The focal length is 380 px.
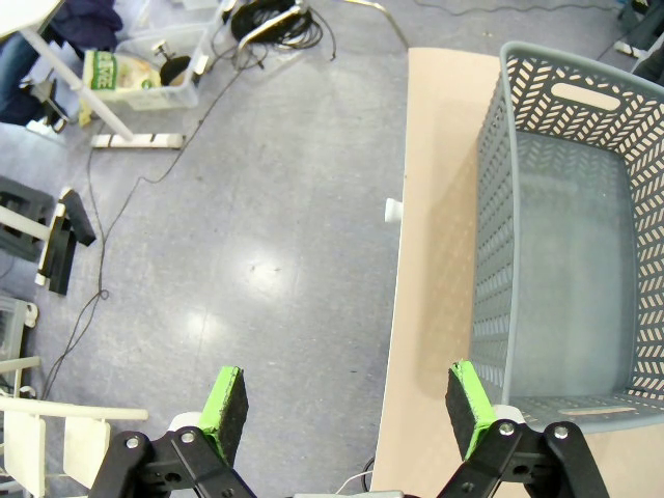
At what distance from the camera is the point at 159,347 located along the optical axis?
4.037 feet

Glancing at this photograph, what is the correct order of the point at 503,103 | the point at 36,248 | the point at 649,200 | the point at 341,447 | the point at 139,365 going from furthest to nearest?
1. the point at 36,248
2. the point at 139,365
3. the point at 341,447
4. the point at 649,200
5. the point at 503,103

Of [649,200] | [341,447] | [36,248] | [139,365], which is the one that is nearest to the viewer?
[649,200]

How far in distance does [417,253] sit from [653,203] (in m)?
0.277

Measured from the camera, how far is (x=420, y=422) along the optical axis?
0.317 metres

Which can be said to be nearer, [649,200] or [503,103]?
[503,103]

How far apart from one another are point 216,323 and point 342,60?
45.44 inches

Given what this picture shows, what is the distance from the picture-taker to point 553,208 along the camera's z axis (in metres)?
0.348

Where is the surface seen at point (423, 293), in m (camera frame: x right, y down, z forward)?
(0.085, 0.040, 0.343)

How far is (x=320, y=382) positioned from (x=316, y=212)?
569 mm

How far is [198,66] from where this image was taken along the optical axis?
1.388 metres

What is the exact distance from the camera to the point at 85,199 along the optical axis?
1423 mm

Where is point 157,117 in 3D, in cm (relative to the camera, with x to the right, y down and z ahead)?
(-77.6, -58.6, 148.3)

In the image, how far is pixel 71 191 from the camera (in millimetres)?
1405

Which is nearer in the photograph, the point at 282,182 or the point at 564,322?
the point at 564,322

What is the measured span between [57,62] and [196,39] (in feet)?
2.396

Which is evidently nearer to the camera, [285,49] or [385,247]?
[385,247]

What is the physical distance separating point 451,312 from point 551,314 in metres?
0.105

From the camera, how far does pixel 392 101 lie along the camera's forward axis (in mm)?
1376

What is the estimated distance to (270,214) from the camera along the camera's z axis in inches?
51.51

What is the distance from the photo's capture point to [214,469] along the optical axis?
3.20 inches

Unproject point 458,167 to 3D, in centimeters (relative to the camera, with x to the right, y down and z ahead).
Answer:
(13.0, -8.5, 36.9)

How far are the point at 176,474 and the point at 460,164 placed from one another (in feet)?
1.202
